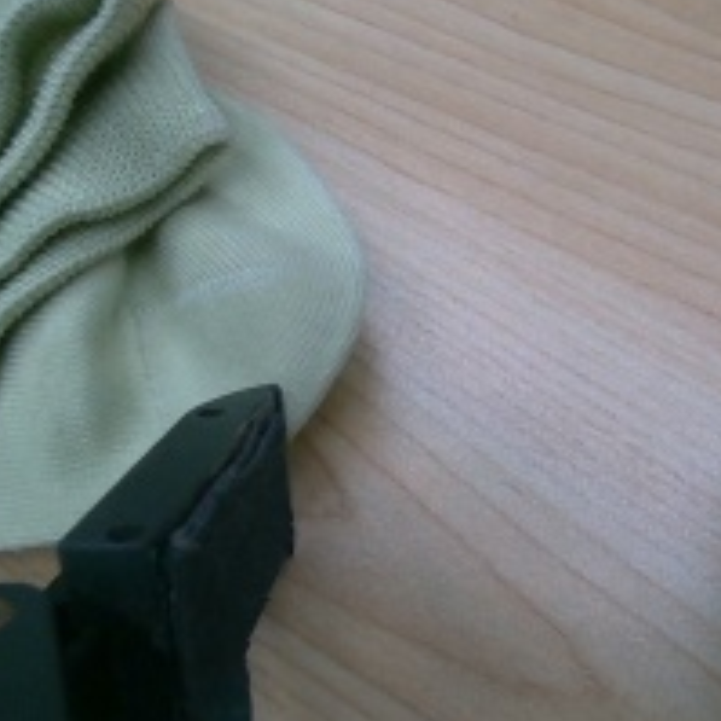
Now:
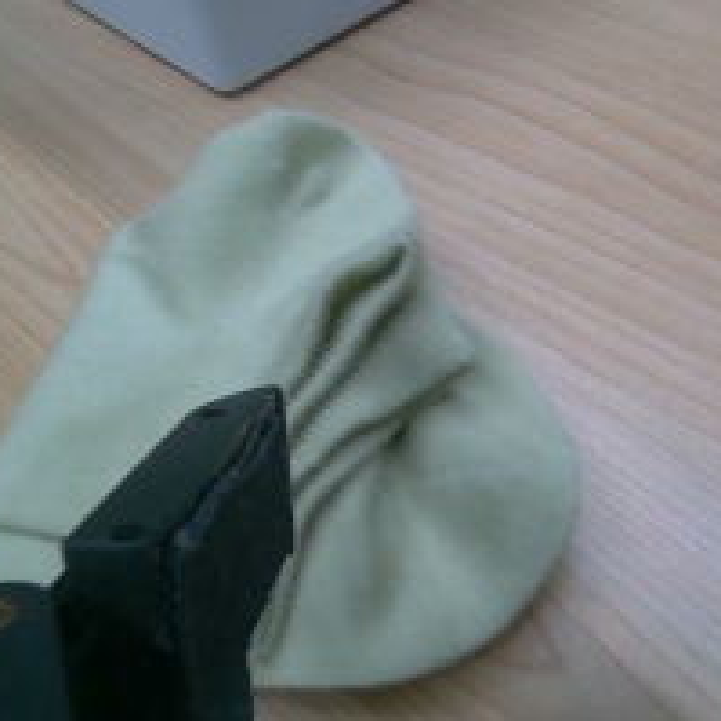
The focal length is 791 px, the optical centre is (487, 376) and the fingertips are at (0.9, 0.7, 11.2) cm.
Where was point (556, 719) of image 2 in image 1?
[340, 574]
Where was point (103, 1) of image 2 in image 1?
out of view
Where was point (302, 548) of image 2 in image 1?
out of view
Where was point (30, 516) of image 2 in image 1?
out of view
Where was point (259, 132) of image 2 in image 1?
out of view
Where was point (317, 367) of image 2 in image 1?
[8, 146]
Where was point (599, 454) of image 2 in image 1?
[412, 268]
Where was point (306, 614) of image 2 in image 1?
out of view
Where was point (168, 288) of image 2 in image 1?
out of view
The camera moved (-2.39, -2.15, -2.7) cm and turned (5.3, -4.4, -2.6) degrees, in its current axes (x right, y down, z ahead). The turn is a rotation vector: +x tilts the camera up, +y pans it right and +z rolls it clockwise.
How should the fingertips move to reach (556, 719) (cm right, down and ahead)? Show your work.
Match in image 1: (340, 574)
Lens distortion: small
With the camera's turn undone = (340, 574) rotated by (-5.3, 4.4, 2.6) degrees = (388, 645)
Parallax in x = 388 - 556 = -168 px
Pixels from centre = 388 - 487 = -99 px
Depth = (focal length * move right - pixels from centre * move ahead) / parallax = (791 * (-2.39) - (-99) * (-2.7)) / (-168) = (-1890.49 - 267.3) / (-168) = -2157.79 / (-168) = 12.8 cm
Right of the camera = (x - centre x) * depth / focal length = (556 - 487) * 12.8 / 791 = 1.1 cm
Down from the camera = (y - centre y) * depth / focal length = (719 - 376) * 12.8 / 791 = 5.6 cm
From the fingertips = (right, down, depth) - fingertips = (1.1, 5.6, 12.8) - (0.9, 0.7, 11.2) = (0.2, 4.9, 1.6) cm
Between the fingers? no
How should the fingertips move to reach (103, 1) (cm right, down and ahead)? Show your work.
Match in image 1: out of view, so can't triangulate
Depth ~ 24.0 cm
Right of the camera ~ -11.8 cm
Down from the camera ~ -11.5 cm
From the fingertips = (right, down, depth) - fingertips = (-11.8, -11.5, 24.0) - (0.9, 0.7, 11.2) = (-12.7, -12.2, 12.8) cm
Between the fingers? no
